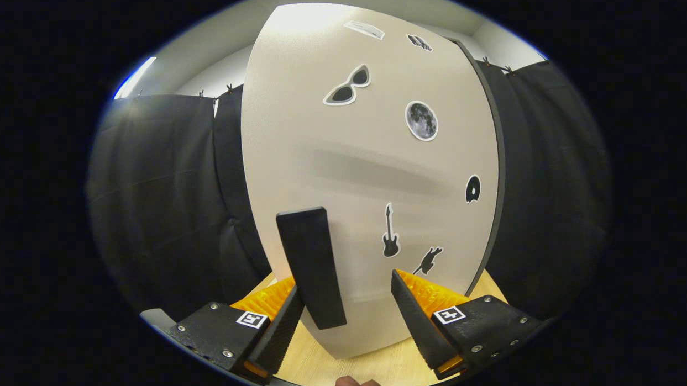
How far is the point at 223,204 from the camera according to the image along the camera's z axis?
0.861 meters

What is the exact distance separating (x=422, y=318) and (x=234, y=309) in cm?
10.5

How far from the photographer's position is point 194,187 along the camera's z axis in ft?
2.390

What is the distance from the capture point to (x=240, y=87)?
0.835 m

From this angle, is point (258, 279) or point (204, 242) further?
point (258, 279)

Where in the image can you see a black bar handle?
(311, 266)

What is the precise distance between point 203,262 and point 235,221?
34.3 centimetres

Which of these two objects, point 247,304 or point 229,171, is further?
point 229,171

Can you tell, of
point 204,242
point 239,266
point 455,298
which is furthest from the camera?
point 239,266

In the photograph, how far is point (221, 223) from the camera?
831 millimetres

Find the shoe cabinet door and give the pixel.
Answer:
[368,176]

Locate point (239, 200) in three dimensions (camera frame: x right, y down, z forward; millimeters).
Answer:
(-568, 40, 869)

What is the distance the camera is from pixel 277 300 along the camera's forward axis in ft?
0.311

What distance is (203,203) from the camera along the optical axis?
2.501 feet

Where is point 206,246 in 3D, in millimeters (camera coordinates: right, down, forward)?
(-734, 318, 719)

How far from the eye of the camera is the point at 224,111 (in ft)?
2.803

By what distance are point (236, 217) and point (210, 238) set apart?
211mm

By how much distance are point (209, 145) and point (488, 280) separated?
1.666 m

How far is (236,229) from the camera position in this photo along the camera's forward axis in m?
0.878
